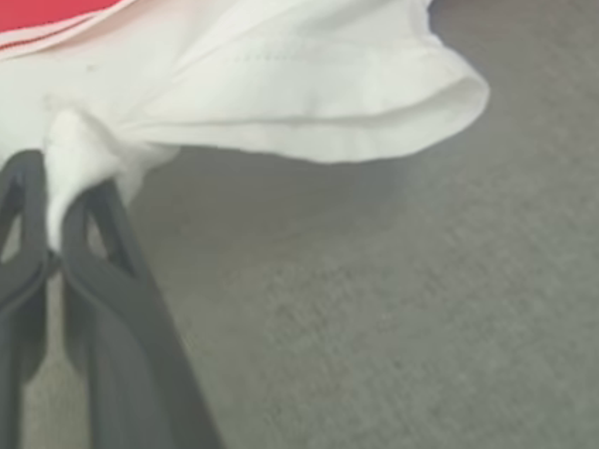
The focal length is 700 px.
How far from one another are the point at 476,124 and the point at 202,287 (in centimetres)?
9.6

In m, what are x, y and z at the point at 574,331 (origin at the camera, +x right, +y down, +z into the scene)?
(0.062, 0.024, 0.194)

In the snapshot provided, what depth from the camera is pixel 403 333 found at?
7.31 inches

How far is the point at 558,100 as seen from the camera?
0.232m

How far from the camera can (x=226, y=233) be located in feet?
0.625

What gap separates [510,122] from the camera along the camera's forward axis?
0.737ft

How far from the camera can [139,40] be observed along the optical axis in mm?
159

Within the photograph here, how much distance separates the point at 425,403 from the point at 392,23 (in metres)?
0.087

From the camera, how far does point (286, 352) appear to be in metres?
0.178

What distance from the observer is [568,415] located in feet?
0.604

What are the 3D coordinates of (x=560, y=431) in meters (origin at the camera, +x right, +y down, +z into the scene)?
(0.055, 0.044, 0.182)

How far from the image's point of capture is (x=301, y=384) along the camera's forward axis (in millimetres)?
175

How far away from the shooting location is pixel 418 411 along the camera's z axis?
0.177 metres

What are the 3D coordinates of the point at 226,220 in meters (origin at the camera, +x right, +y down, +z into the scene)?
(-0.019, -0.001, 0.193)

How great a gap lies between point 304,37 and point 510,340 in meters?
0.088
